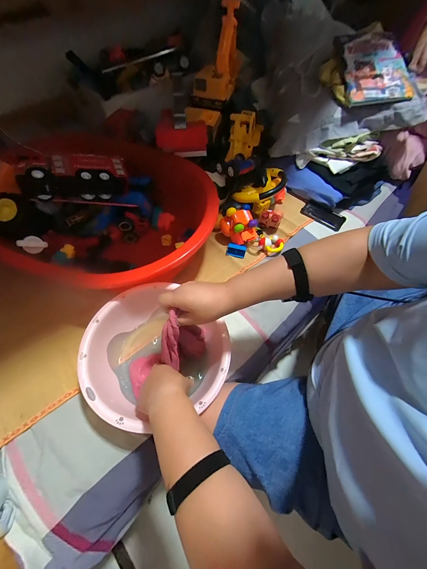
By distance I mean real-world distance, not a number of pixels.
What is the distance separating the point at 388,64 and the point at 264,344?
0.985 metres

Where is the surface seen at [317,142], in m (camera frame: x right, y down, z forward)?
(0.362, -0.492, 0.787)

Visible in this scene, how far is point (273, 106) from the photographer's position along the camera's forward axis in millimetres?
970

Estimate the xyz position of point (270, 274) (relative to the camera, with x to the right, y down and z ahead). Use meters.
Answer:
(0.093, -0.016, 0.373)

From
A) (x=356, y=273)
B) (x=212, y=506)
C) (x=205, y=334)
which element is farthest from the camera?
(x=205, y=334)

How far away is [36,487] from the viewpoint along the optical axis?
423 mm

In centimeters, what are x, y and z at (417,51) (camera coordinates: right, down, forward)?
(73.2, -83.7, 81.6)

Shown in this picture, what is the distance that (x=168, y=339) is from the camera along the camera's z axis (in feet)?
1.347

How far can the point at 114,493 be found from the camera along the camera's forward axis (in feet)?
1.518

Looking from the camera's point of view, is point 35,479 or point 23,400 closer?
point 35,479

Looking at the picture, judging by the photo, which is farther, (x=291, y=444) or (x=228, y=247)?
(x=228, y=247)

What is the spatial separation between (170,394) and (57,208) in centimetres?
64.8

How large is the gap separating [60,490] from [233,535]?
0.387 m

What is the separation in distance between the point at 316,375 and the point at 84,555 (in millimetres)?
570

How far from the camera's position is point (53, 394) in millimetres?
511

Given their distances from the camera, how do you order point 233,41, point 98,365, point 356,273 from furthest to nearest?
1. point 233,41
2. point 98,365
3. point 356,273

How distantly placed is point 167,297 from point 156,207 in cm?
51.5

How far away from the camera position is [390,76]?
721 millimetres

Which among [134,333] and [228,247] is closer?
[134,333]

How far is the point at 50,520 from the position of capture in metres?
0.401

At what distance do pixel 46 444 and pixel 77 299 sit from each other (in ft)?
1.087

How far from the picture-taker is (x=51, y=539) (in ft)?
1.330

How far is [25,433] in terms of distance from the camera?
459 mm
